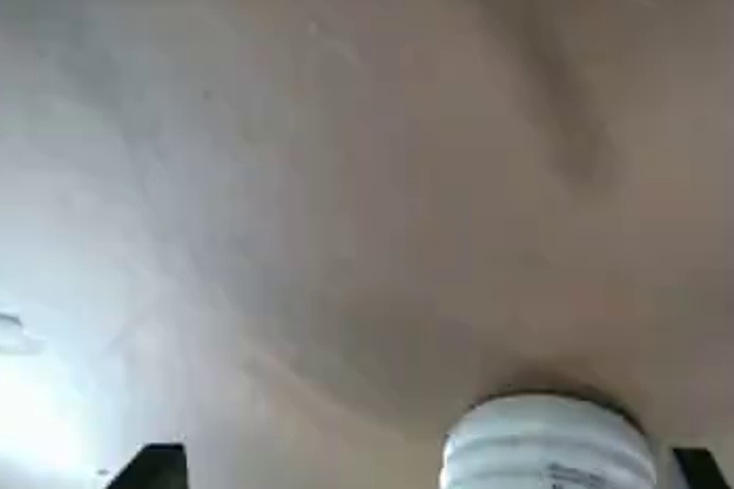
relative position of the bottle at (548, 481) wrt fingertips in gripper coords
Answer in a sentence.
The bottle at (548, 481) is 2.7 cm to the right, 3.6 cm down and 6.2 cm forward.
